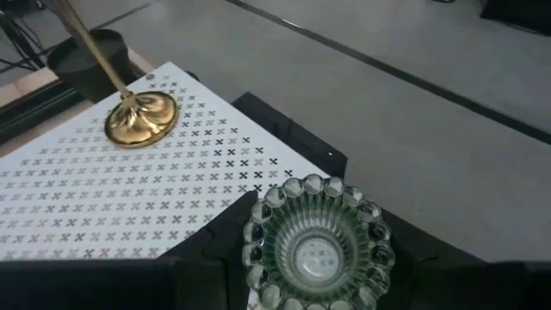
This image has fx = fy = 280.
What depth does the camera see the point at (509, 30) at (cm)? Digits only. 174
What depth does the camera see the point at (241, 220) at (cm)? Digits only. 8
What depth does the camera see the point at (255, 19) at (cm)? Digits only. 218
